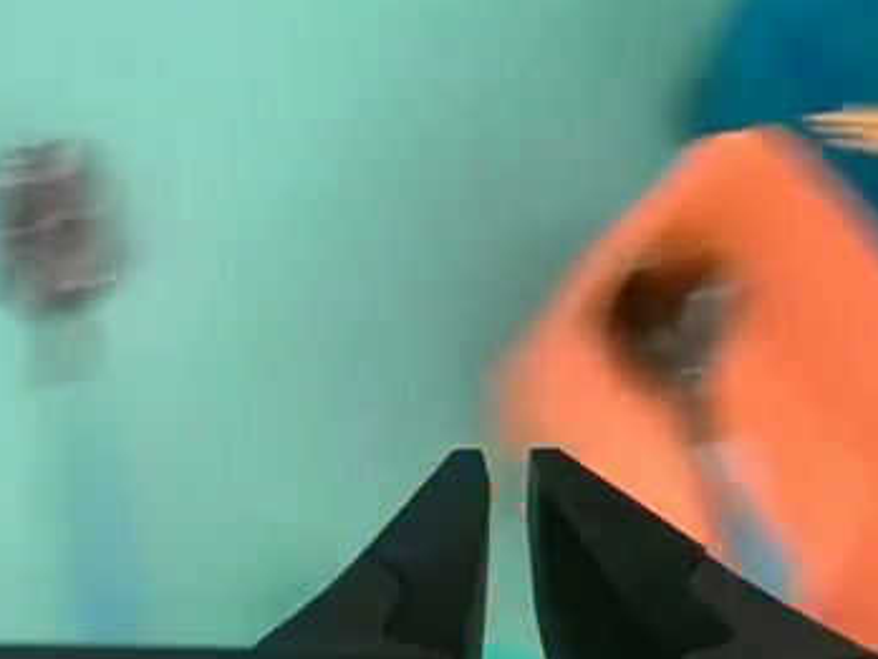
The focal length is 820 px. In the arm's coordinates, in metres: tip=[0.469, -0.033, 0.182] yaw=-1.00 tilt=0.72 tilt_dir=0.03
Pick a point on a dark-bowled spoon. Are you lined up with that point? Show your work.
Dark-bowled spoon: pixel (46, 228)
Going straight down, the gripper lands at: (224, 523)
Offset right in the image ≈ -0.067 m
Offset up in the image ≈ 0.096 m
Image right, in the arm's axes = (cos(yaw), sin(yaw)) = (cos(-1.00), sin(-1.00)) = (0.540, -0.841)
Image up, in the arm's axes = (-sin(yaw), cos(yaw)) = (0.841, 0.540)
Move = offset right * image right + offset up * image up = -0.067 * (0.540, -0.841) + 0.096 * (0.841, 0.540) = (0.045, 0.108) m
Goal = tip + move = (0.469, -0.033) + (0.045, 0.108) = (0.514, 0.075) m
Distance to move = sqrt(0.045^2 + 0.108^2) = 0.117 m
Lined up (within 0.02 m)? 0.117 >= 0.02, so no
